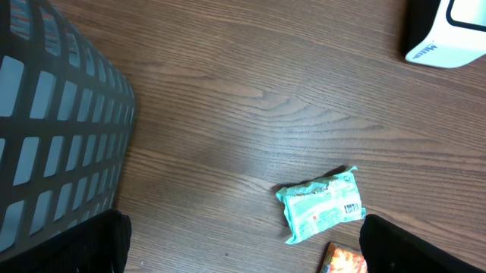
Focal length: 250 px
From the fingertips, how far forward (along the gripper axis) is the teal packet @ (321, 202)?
19.0 centimetres
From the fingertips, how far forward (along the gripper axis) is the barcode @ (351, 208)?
19.4 centimetres
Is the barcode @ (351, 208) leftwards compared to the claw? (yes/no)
no
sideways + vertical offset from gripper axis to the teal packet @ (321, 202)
10.5 centimetres right, 15.3 centimetres down
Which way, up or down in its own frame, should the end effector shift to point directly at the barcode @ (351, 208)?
down
